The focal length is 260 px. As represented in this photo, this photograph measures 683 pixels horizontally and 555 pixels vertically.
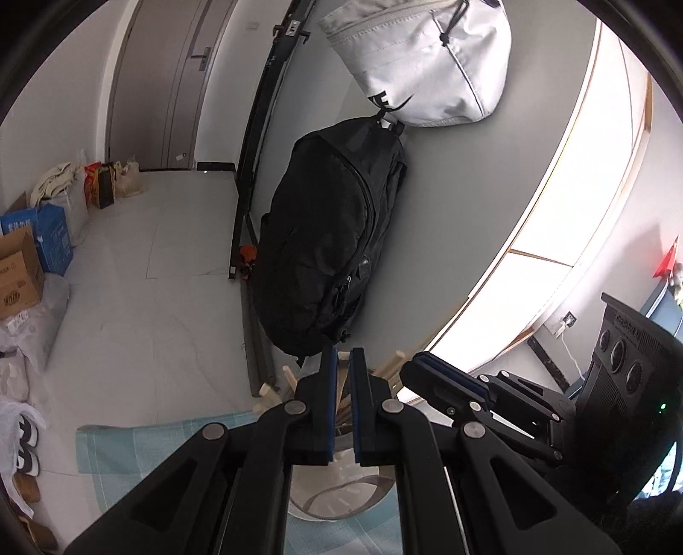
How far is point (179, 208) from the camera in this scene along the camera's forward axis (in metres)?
1.36

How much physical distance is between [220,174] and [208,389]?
1.91 metres

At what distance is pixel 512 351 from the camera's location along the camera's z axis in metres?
1.38

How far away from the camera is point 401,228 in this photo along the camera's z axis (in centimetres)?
42.6

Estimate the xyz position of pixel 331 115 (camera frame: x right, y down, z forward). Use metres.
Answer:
(-0.027, -0.488, 0.614)

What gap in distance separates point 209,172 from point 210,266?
1.33 m

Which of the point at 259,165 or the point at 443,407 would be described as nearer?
the point at 443,407

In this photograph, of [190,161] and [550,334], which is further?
[190,161]

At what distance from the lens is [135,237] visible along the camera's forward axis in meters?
1.04

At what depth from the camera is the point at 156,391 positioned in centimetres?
61.3

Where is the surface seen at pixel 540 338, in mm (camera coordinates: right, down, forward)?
(1375, 322, 1410)

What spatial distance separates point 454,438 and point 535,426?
90mm

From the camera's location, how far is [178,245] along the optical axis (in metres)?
1.11

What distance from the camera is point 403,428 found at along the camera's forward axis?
68 mm

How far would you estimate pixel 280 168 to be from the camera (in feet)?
3.16

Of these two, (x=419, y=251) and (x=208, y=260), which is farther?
(x=208, y=260)

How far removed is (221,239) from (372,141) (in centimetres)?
112.0
